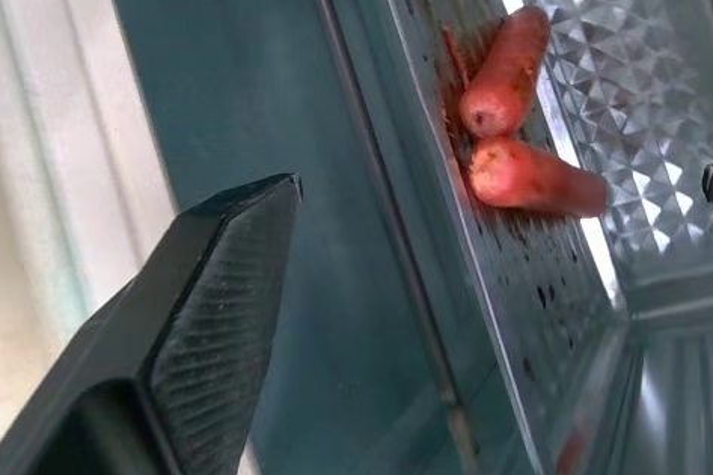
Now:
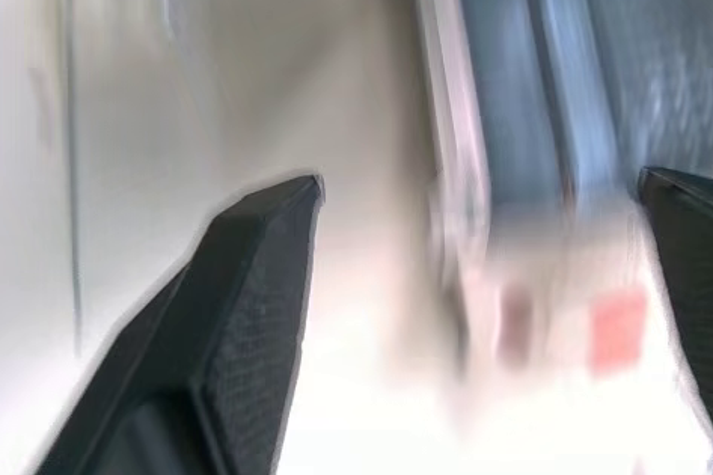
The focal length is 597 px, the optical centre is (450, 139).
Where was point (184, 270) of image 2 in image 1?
on the gripper
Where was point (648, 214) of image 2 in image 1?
on the gripper
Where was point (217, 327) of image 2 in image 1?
on the gripper
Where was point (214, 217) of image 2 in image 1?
on the gripper
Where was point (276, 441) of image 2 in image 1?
on the gripper
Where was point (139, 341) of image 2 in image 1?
on the gripper
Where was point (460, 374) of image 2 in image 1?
out of view
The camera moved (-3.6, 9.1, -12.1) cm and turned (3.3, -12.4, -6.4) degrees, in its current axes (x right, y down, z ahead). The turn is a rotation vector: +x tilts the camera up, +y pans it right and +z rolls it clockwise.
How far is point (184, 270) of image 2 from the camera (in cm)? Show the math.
In image 1: it moves with the camera, so can't triangulate
Depth by eye: about 6.6 cm
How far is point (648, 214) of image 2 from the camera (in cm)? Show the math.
In image 1: it moves with the camera, so can't triangulate
Depth by eye: about 10.0 cm
